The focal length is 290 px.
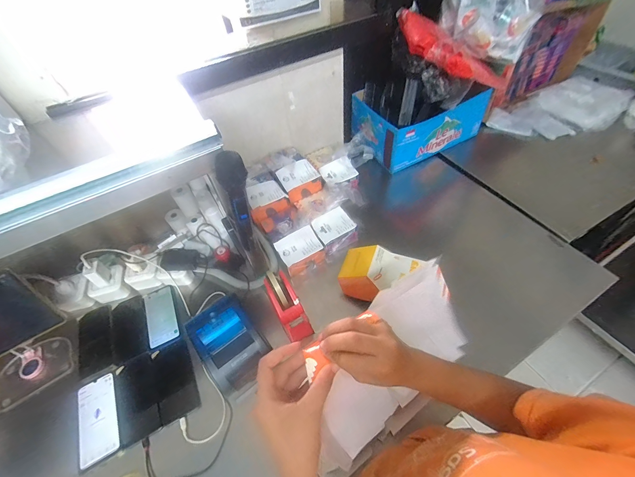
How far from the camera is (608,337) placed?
1148mm

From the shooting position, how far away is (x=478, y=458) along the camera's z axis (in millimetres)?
260

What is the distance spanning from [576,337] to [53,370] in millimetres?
1789

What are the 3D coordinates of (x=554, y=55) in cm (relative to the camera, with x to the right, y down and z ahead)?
(90.0, -69.5, 108.9)

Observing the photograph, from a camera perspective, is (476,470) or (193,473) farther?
(193,473)

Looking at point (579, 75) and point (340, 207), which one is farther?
point (579, 75)

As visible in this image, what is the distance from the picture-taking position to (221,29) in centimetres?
65.1

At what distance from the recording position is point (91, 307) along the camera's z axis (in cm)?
75.3

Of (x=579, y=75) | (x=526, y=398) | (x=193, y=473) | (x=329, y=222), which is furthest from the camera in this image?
(x=579, y=75)

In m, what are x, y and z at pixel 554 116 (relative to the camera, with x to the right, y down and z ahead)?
(0.861, -0.442, 1.043)

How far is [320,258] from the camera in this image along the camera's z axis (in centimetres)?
76.3

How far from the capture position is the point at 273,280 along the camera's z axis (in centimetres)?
64.6

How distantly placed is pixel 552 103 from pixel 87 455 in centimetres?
169.9

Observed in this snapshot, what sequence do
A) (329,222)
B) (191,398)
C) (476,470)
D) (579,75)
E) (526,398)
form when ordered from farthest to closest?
(579,75) > (329,222) > (191,398) > (526,398) > (476,470)

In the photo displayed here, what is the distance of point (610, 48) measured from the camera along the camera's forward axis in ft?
3.607

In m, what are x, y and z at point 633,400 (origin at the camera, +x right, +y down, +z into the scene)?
(1.249, 0.641, 1.135)

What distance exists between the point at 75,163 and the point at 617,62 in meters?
1.769

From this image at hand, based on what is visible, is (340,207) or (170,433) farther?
(340,207)

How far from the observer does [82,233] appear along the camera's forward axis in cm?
79.3

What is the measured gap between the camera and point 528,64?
1054 millimetres

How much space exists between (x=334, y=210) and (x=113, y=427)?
68.8 cm

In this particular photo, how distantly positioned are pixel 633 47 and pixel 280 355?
174.4 cm

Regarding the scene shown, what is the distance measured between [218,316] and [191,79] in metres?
0.555
